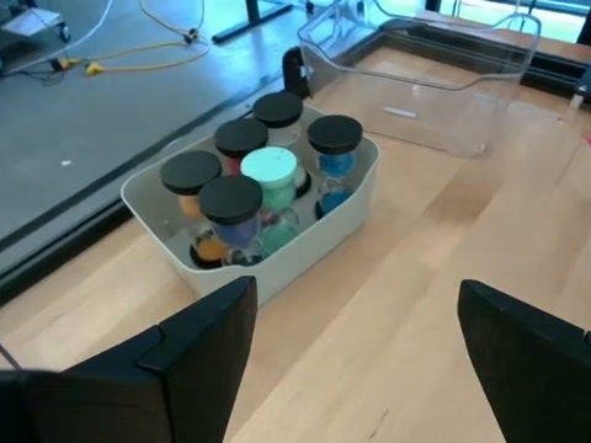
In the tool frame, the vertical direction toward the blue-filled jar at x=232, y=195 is down.
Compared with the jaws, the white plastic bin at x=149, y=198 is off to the left.
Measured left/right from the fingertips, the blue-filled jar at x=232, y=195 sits 73 mm left.
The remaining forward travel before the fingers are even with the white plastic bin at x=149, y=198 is 244 mm.
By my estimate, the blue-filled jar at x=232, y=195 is 288 mm from the camera.
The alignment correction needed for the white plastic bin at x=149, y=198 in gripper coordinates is 162 mm left and 43 mm down.
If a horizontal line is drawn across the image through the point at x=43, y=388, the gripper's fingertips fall above it.
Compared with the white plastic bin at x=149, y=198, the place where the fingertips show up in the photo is lower.
